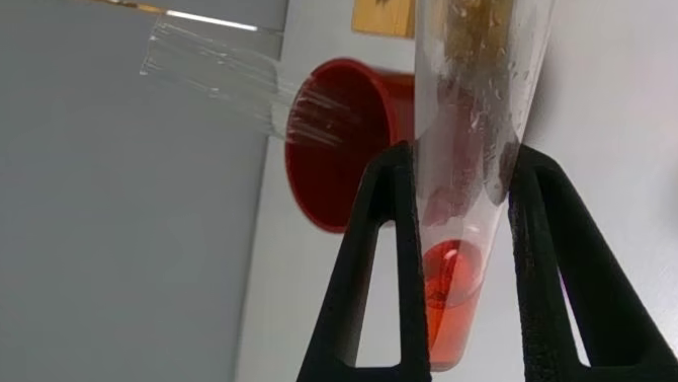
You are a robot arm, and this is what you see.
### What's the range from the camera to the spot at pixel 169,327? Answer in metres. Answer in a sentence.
Seen from the camera, the spot at pixel 169,327 lies at a depth of 0.517 metres.

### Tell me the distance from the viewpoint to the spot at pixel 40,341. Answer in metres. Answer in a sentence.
The estimated depth of the spot at pixel 40,341 from the camera is 0.462 metres.

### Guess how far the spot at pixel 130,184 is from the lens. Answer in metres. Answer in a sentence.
From the lens, the spot at pixel 130,184 is about 0.466 metres away.

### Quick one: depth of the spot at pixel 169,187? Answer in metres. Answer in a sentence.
Measured from the camera, the spot at pixel 169,187 is 0.483 metres away.

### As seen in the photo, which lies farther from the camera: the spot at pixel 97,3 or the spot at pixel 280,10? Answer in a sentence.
Between the spot at pixel 97,3 and the spot at pixel 280,10, the more distant from the lens is the spot at pixel 280,10.

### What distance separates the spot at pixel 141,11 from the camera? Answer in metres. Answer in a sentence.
The estimated depth of the spot at pixel 141,11 from the camera is 0.436 metres.

